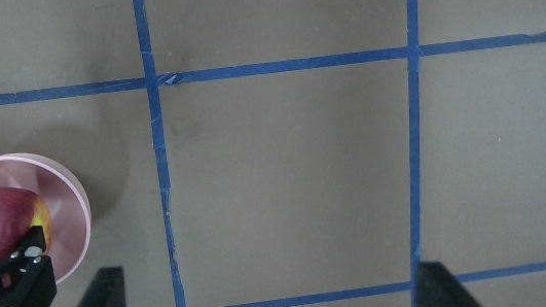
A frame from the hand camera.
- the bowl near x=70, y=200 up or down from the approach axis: down
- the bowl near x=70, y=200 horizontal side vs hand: left
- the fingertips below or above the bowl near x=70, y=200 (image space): below
